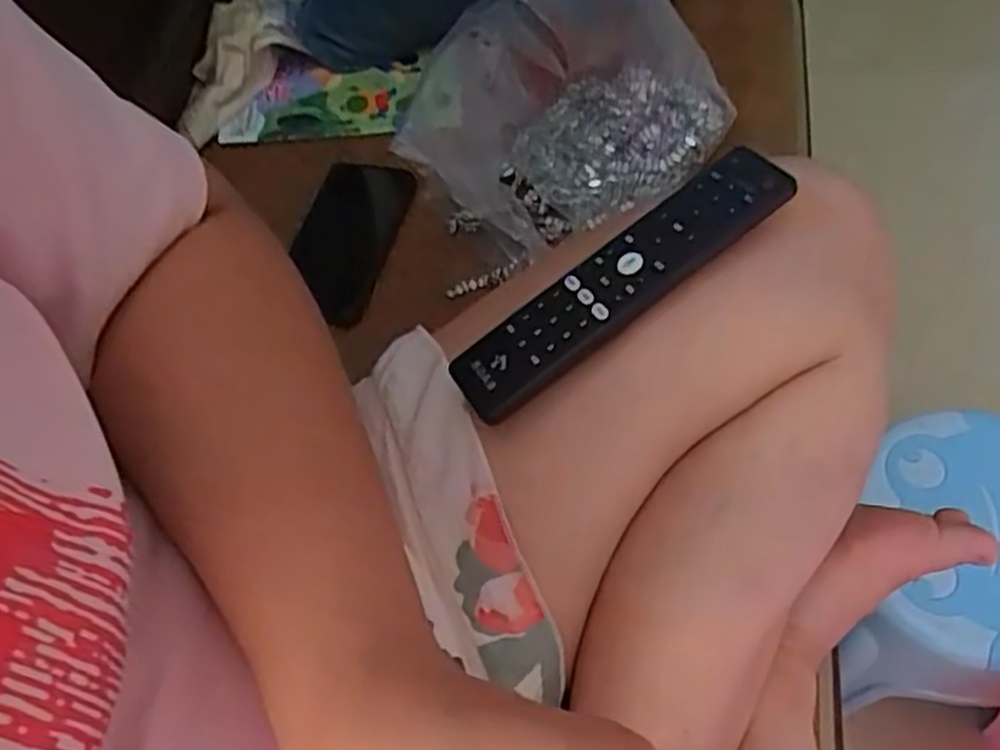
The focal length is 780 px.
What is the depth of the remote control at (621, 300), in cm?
33.9
